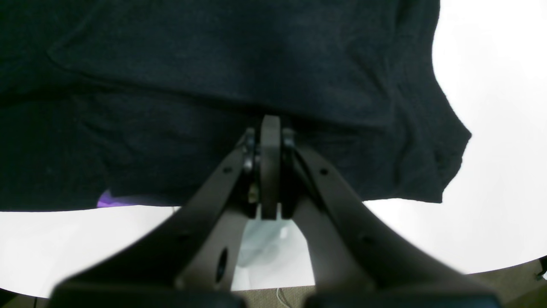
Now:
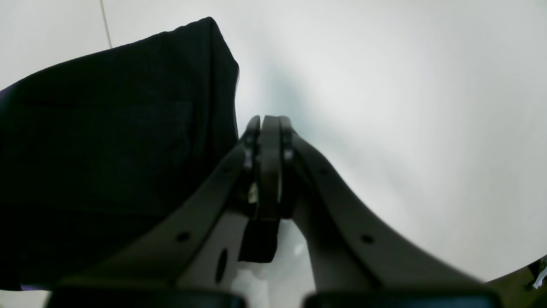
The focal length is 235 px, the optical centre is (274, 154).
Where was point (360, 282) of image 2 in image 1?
on the gripper
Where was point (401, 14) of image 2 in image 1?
out of view
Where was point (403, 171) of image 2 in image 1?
[486, 125]
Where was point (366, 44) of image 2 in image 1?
out of view
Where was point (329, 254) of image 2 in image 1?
on the gripper
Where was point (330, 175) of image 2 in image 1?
on the gripper
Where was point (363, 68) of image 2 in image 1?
out of view
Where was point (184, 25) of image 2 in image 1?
out of view
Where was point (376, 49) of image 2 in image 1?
out of view
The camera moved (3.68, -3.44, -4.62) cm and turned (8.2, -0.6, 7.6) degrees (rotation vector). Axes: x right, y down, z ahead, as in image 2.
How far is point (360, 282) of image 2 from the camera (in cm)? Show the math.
Same point in image 1: it moves with the camera, so can't triangulate
Estimated depth ≈ 5.0 cm
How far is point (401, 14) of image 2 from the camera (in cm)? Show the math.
Same point in image 1: out of view, so can't triangulate
Estimated depth ≈ 21.6 cm
